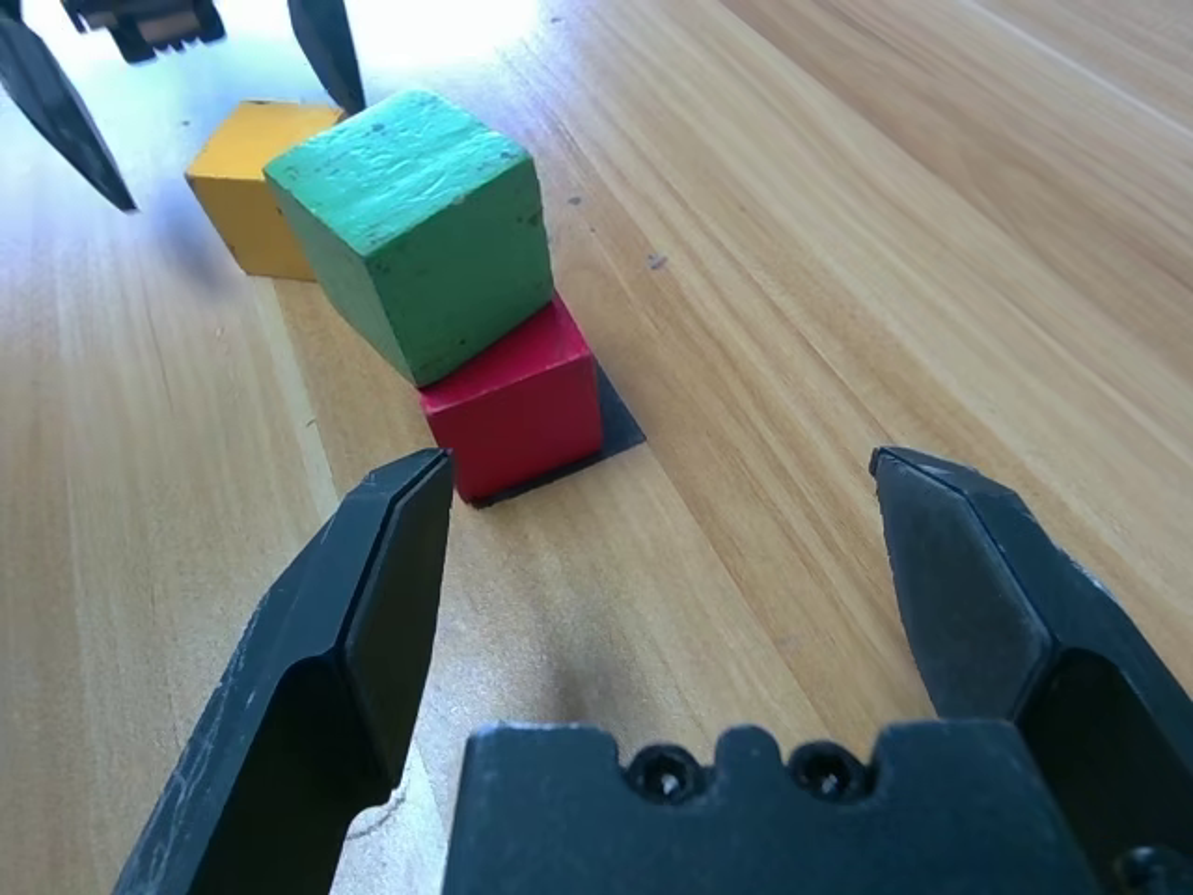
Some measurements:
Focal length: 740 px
Which side of the yellow block at pixel (258, 131), right or left from the camera's view, is nearer to the red block at pixel (515, 414) for a hand to reach in?
Right.
If you cut the photo vertically between the yellow block at pixel (258, 131) and the red block at pixel (515, 414), would the red block at pixel (515, 414) be on the left-hand piece?
No.
